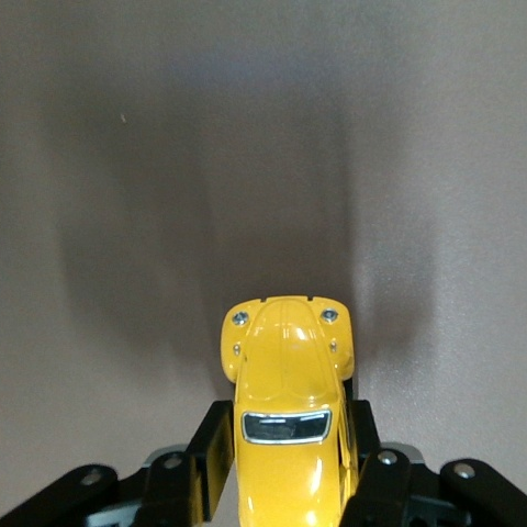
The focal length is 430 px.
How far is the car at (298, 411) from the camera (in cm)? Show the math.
Physical size ~ 3.6 cm
Edges: (234, 413), (347, 410)
Size in the image = sqrt((347 - 234)**2 + (413 - 410)**2) = 113 px
Distance from the camera = focal length * physical size / size in the image = 430 * 3.6 / 113 = 13.7 cm
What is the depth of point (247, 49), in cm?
14.8
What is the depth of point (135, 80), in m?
0.151
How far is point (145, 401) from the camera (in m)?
0.173
